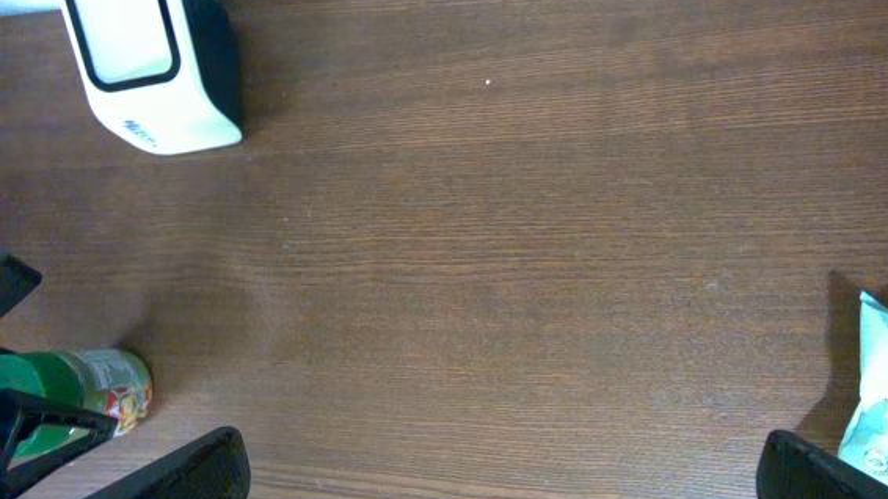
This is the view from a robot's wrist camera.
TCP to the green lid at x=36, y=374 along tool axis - 18.3 cm
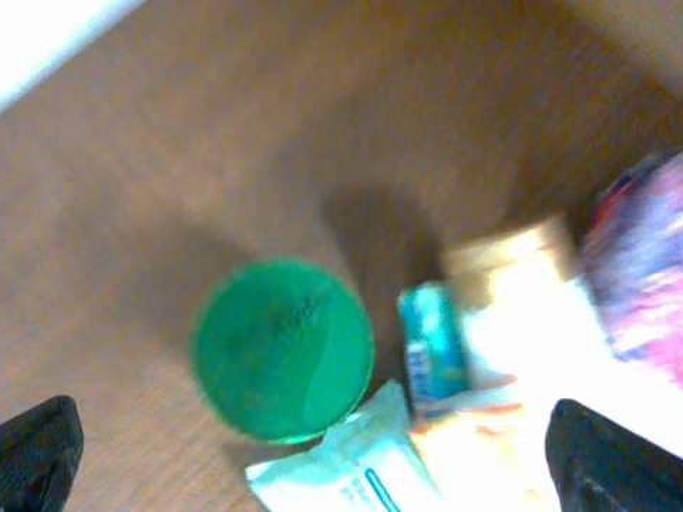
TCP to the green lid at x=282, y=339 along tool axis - 7.4 cm
